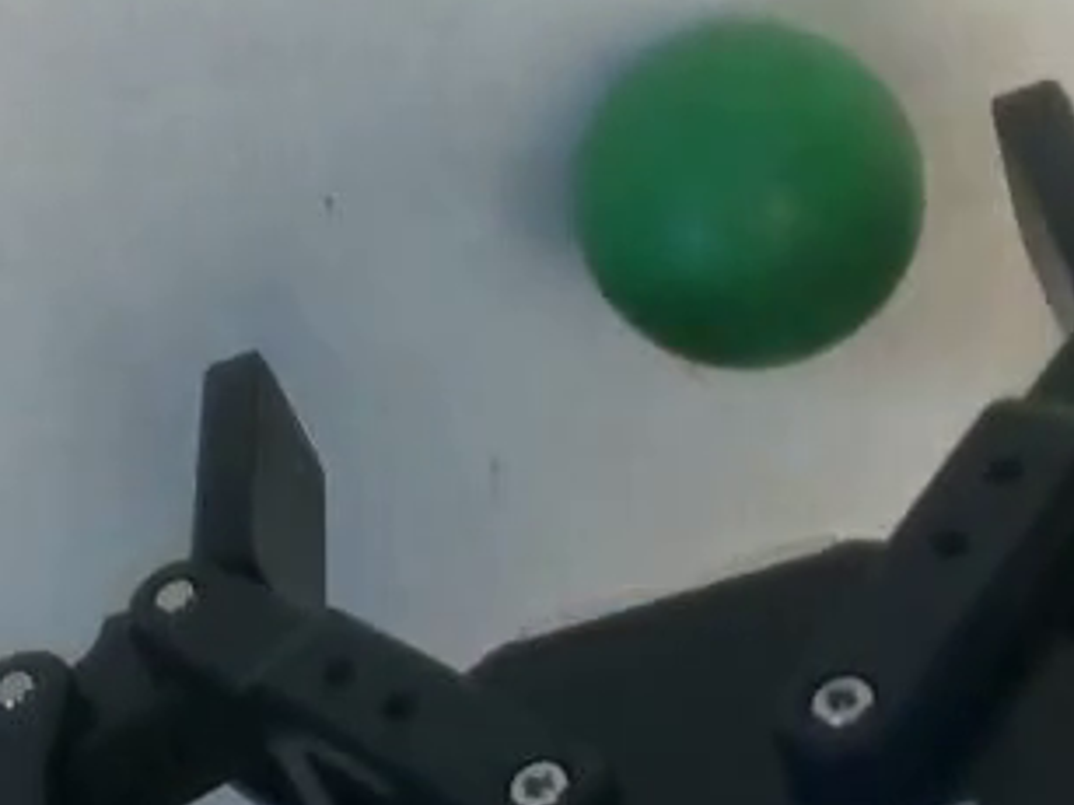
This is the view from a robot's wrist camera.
### One statement says the small green ball at x=750, y=180 is right of the image centre; another says it is left. Which should be rejected, the second or the first?
the second

### If the image were mirrored left to right before planning, on which side, right or left, would the small green ball at x=750, y=180 appear?
left

